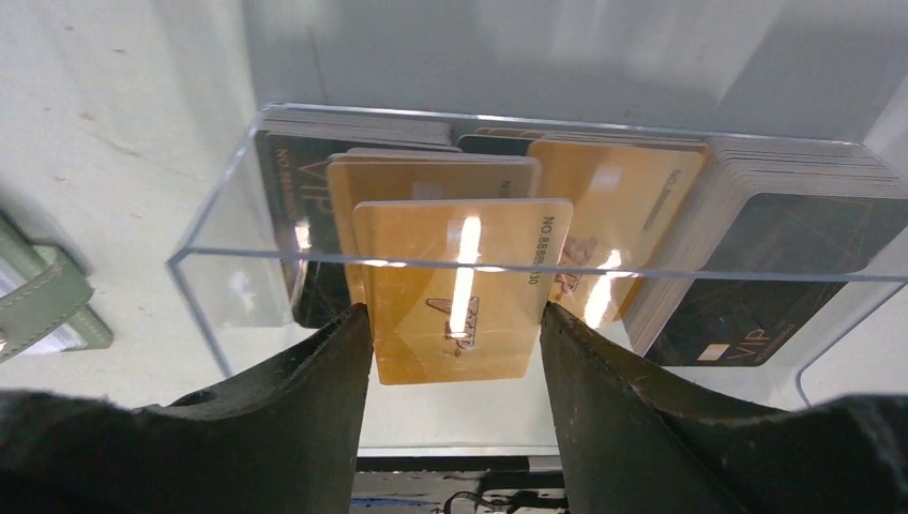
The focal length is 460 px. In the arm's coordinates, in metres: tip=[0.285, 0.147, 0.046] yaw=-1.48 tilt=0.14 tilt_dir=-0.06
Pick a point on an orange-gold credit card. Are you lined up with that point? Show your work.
Orange-gold credit card: at (455, 316)
Where the gripper would land: (456, 312)
Offset right in the picture ≈ -0.001 m
Offset up in the picture ≈ 0.004 m
Picture right, in the arm's axes = (cos(yaw), sin(yaw)) = (cos(-1.48), sin(-1.48)) = (0.091, -0.996)
Picture up, in the arm's axes = (-sin(yaw), cos(yaw)) = (0.996, 0.091)
Move = offset right × picture right + offset up × picture up = -0.001 × (0.091, -0.996) + 0.004 × (0.996, 0.091) = (0.004, 0.001) m
New position = tip + move = (0.285, 0.147) + (0.004, 0.001) = (0.289, 0.148) m
Distance to move = √(0.004² + 0.001²) = 0.004 m
Lined up (within 0.02 m)? 0.004 < 0.02, so yes
